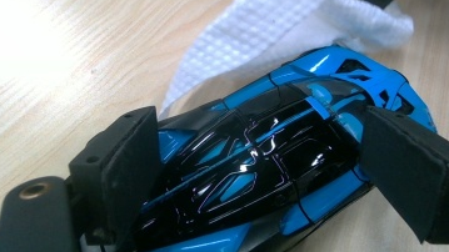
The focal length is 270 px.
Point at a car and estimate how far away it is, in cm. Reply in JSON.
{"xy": [260, 175], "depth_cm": 9.2}
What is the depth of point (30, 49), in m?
0.172
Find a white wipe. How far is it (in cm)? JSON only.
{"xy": [289, 15], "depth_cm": 12.1}
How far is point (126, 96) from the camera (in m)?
0.151
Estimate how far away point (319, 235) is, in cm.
11.1
